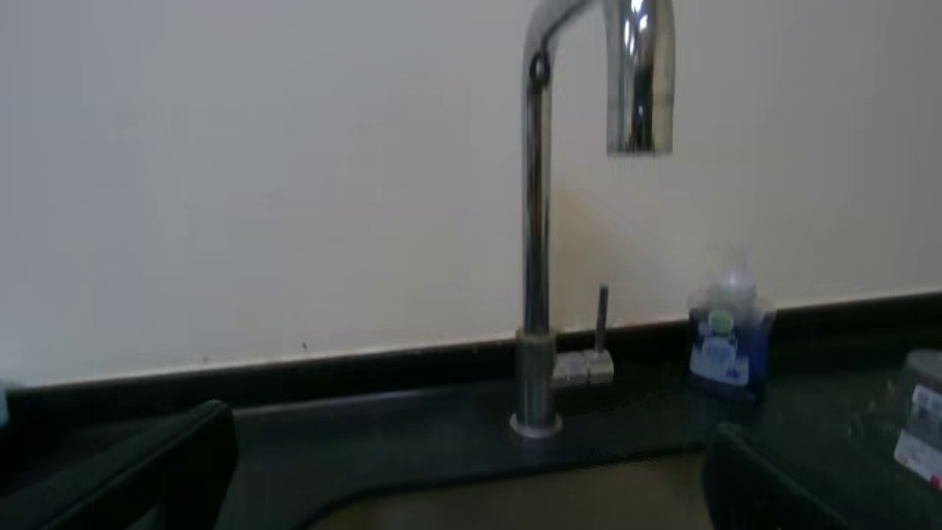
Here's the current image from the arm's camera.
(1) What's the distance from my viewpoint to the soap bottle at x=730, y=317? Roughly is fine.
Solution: About 47 cm
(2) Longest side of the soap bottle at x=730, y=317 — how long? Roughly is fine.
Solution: About 14 cm
